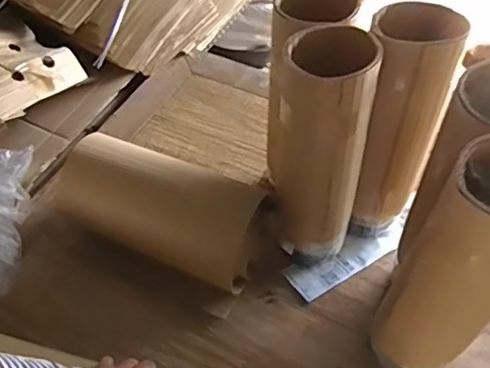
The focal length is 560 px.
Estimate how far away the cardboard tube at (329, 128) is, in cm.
84.0
